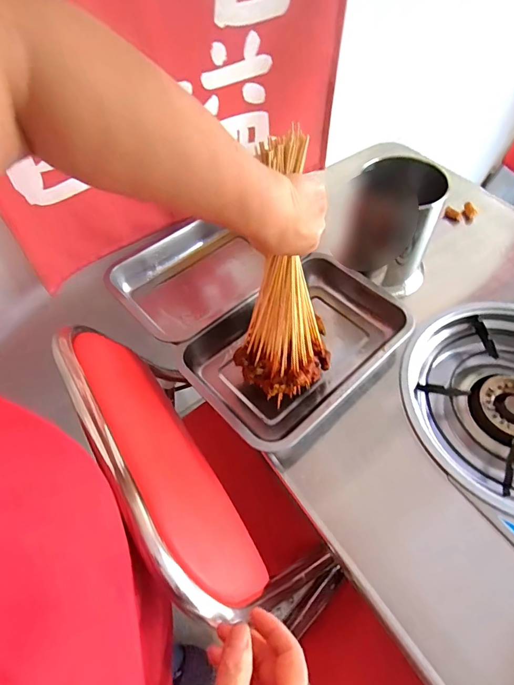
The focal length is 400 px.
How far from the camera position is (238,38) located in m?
0.59

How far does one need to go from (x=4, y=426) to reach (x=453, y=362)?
650 millimetres

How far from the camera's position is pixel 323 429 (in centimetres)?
58.5

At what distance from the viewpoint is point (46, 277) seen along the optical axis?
0.66 m

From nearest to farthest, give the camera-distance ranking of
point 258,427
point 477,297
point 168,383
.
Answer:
point 258,427
point 477,297
point 168,383

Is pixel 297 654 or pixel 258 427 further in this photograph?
pixel 258 427

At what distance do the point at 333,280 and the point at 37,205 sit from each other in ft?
1.52

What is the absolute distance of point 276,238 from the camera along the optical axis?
36.6 cm

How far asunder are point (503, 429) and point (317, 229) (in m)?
0.41

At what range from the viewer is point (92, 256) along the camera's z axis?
0.68m

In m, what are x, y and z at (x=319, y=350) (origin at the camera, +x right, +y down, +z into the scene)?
(0.087, 0.011, 0.562)

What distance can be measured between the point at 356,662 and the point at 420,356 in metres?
0.52

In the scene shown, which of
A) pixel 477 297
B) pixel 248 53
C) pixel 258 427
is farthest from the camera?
pixel 477 297

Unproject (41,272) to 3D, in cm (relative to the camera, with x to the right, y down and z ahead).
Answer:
(-34.5, -11.1, 64.4)

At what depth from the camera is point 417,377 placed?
609mm

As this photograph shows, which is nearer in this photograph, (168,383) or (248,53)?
(248,53)

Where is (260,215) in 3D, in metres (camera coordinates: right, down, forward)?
(0.003, -0.103, 0.326)

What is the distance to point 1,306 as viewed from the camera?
665 mm

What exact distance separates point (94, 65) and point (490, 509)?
0.58 metres

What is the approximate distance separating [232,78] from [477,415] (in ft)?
2.10

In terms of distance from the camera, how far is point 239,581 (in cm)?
44.4

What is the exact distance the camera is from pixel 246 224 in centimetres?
33.1

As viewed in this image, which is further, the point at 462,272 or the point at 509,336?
the point at 462,272
